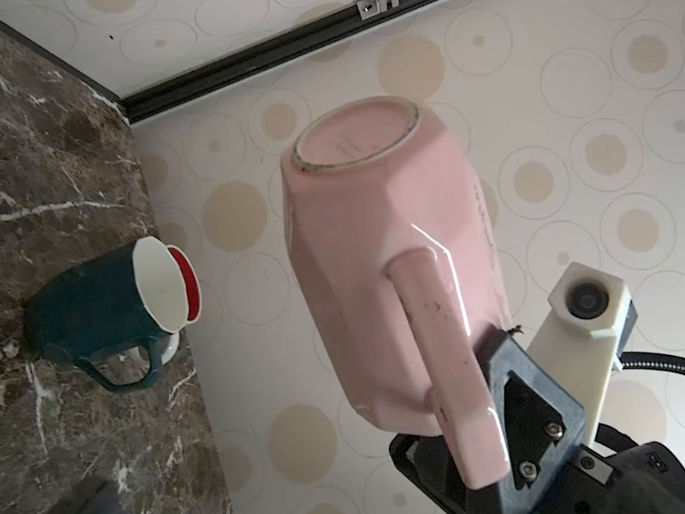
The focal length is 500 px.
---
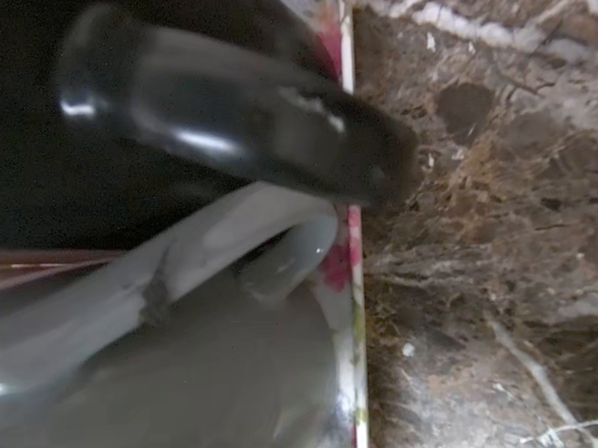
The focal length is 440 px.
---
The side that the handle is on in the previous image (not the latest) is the right.
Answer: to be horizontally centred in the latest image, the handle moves right.
